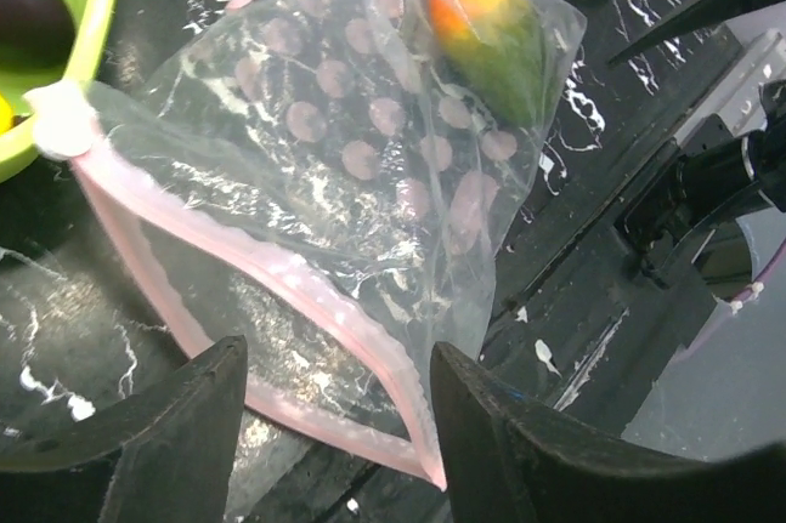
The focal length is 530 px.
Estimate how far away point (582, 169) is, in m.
0.412
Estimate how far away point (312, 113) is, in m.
0.317
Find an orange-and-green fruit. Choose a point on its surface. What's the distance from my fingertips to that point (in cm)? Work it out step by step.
Where the fingertips would meet: pixel (335, 350), depth ~ 14.9 cm
Orange-and-green fruit: pixel (487, 28), depth ~ 33.2 cm
Ahead = object depth - fingertip depth = 33.2 - 14.9 = 18.3 cm
Right of the fingertips ~ 9.4 cm
Down from the fingertips ~ -18.3 cm
Total distance = sqrt(ahead**2 + right**2 + down**2) = sqrt(18.3**2 + 9.4**2 + (-18.3)**2) = 27.5 cm
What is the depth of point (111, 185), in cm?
16.6
